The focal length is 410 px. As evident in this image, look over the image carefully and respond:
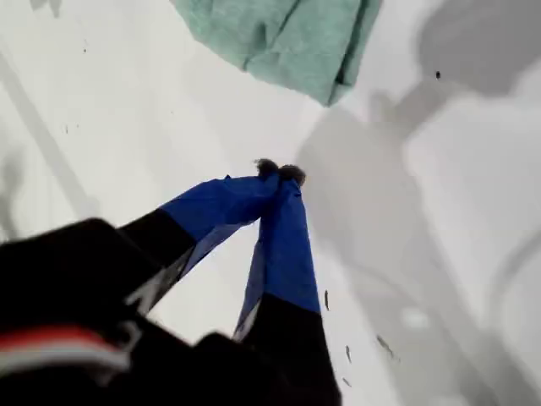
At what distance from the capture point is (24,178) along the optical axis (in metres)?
0.429

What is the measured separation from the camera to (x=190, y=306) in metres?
0.311

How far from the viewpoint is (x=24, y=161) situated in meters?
0.422

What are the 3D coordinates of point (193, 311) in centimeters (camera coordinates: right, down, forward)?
(-5.6, 8.1, 31.2)

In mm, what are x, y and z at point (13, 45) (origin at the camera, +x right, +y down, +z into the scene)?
(-246, -153, 404)

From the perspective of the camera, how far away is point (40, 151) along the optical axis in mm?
402

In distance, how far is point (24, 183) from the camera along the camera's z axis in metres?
0.429

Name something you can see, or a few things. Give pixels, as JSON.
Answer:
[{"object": "t-shirt", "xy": [287, 38]}]

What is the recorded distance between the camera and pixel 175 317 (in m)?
0.325

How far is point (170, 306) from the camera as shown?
0.325 m

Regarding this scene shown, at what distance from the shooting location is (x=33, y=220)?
429 mm
